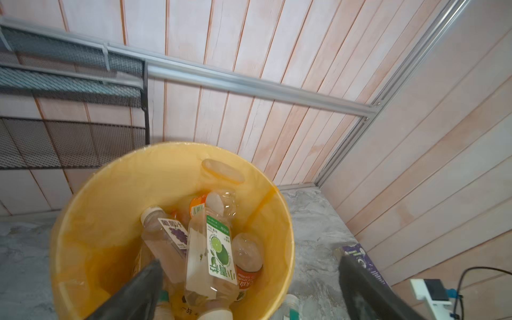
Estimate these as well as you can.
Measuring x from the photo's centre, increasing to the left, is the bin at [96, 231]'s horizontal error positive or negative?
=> positive
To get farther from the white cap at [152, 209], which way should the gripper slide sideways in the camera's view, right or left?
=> right
